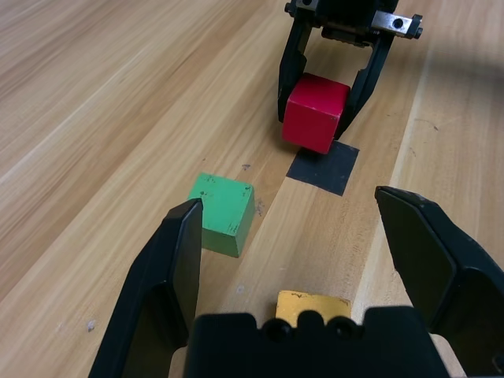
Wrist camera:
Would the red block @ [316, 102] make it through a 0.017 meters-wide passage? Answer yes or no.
No

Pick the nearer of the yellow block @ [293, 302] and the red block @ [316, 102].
The yellow block

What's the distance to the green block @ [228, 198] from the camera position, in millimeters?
209 millimeters

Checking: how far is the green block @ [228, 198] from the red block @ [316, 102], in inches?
4 inches

